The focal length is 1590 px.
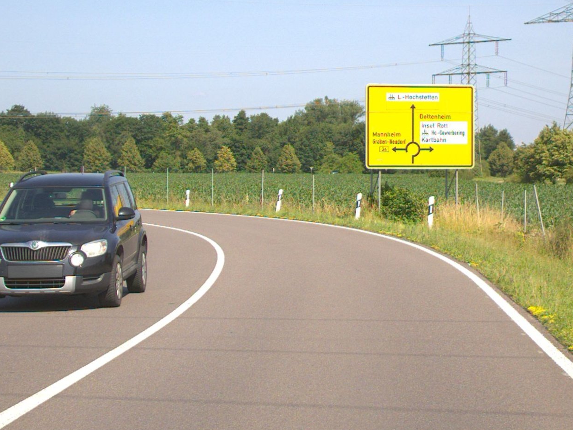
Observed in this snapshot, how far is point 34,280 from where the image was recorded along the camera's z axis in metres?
19.5

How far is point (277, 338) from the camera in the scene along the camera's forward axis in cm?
1499

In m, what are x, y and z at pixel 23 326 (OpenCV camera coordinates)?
(-2.76, 1.16, 16.72)

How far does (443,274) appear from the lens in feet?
78.5

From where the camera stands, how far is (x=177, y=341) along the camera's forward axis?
14877 mm

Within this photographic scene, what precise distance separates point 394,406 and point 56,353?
4.31 meters

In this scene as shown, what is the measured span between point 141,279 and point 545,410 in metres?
10.6

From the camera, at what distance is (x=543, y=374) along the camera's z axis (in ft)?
39.9

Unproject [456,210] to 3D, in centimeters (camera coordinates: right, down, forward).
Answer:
(474, -12, 4427)

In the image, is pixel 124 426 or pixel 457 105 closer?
pixel 124 426

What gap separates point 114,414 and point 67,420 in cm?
34

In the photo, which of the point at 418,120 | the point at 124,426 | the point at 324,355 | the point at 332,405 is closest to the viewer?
the point at 124,426

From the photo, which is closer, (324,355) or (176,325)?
(324,355)

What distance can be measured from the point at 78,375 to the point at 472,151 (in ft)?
126

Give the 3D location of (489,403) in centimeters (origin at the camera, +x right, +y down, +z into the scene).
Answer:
(137, 126, 1070)

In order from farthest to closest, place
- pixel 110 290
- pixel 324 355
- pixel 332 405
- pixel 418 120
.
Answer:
pixel 418 120
pixel 110 290
pixel 324 355
pixel 332 405

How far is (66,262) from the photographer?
1953 cm

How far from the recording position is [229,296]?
67.2 feet

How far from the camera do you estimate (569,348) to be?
46.0 feet

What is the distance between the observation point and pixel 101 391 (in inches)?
450

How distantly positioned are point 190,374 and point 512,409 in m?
2.93

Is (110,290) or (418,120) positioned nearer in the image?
(110,290)

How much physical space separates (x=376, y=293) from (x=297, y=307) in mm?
2328
